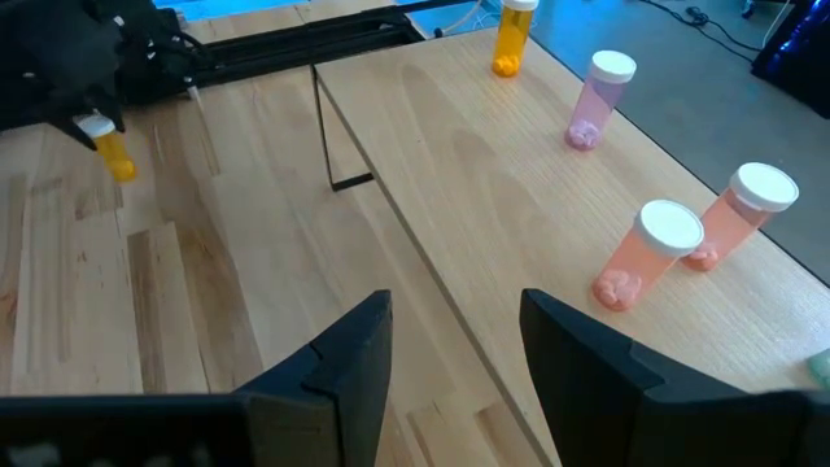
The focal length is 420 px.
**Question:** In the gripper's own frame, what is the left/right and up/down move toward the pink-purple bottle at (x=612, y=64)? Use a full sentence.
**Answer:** To center the pink-purple bottle at (x=612, y=64) on the tool axis, the gripper moves 103 mm to the right and 63 mm up.

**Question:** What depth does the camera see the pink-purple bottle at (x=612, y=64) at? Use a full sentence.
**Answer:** The z-distance from the camera to the pink-purple bottle at (x=612, y=64) is 251 mm.

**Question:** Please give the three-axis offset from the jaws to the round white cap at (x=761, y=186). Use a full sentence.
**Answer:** Relative to the gripper's fingertips, the round white cap at (x=761, y=186) is positioned 147 mm to the right, 8 mm up and 94 mm forward.

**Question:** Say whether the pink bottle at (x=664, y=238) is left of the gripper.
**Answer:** No

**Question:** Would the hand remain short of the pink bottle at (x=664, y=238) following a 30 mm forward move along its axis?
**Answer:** Yes

